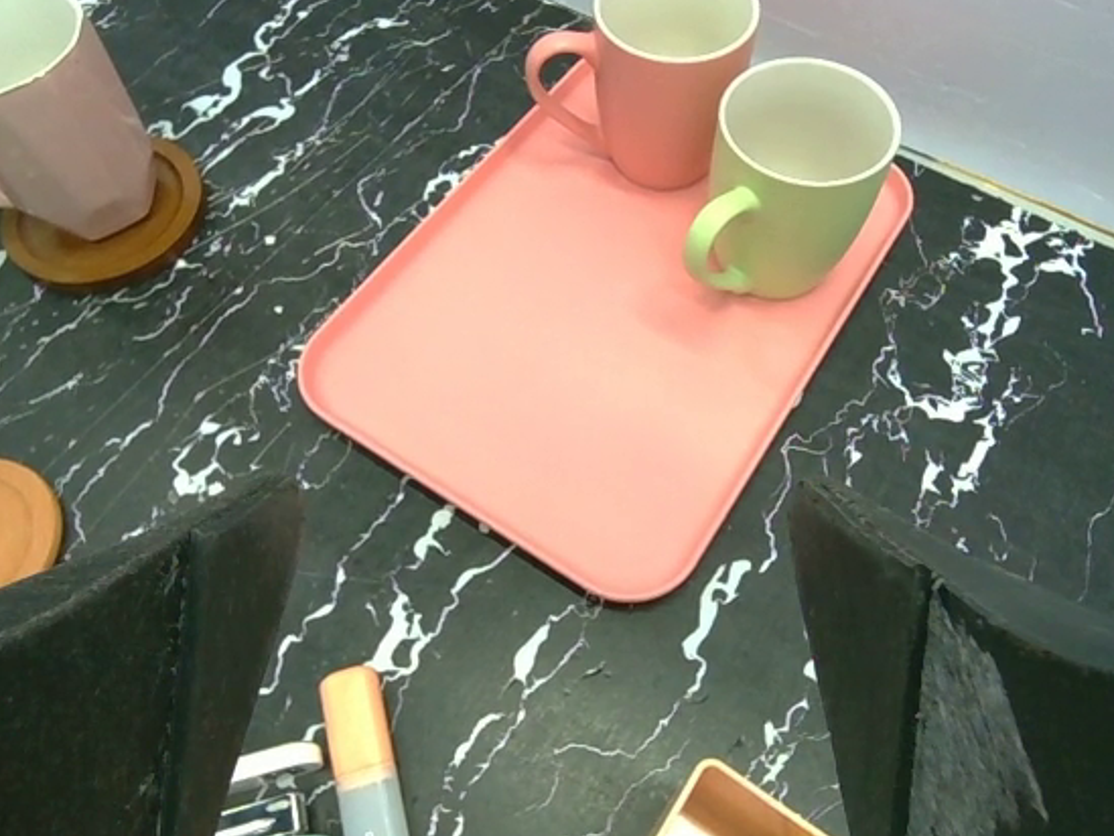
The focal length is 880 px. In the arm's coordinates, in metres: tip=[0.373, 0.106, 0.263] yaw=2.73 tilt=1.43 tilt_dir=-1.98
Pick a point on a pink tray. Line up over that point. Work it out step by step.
Pink tray: at (575, 388)
Where the gripper would land: (566, 751)
Error right in the image ≈ 0.004 m
Error up in the image ≈ 0.170 m
Image right, in the arm's axes = (cos(yaw), sin(yaw)) = (cos(2.73), sin(2.73)) = (-0.916, 0.400)
Image up, in the arm's axes = (-sin(yaw), cos(yaw)) = (-0.400, -0.916)
Move = error right × image right + error up × image up = 0.004 × (-0.916, 0.400) + 0.170 × (-0.400, -0.916) = (-0.072, -0.154) m
New position = tip + move = (0.373, 0.106) + (-0.072, -0.154) = (0.301, -0.048) m
Distance to move = √((-0.072)² + (-0.154)²) = 0.170 m
Lined up before moving (within 0.02 m)? 0.170 ≥ 0.02, so no
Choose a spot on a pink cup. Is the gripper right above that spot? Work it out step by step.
Pink cup: at (7, 120)
Where the gripper would land: (566, 751)
Error right in the image ≈ -0.247 m
Error up in the image ≈ 0.244 m
Image right, in the arm's axes = (cos(yaw), sin(yaw)) = (cos(2.73), sin(2.73)) = (-0.916, 0.400)
Image up, in the arm's axes = (-sin(yaw), cos(yaw)) = (-0.400, -0.916)
Move = error right × image right + error up × image up = -0.247 × (-0.916, 0.400) + 0.244 × (-0.400, -0.916) = (0.129, -0.322) m
New position = tip + move = (0.373, 0.106) + (0.129, -0.322) = (0.502, -0.216) m
Distance to move = √(0.129² + (-0.322)²) = 0.347 m
Lined up (within 0.02 m)? 0.347 ≥ 0.02, so no
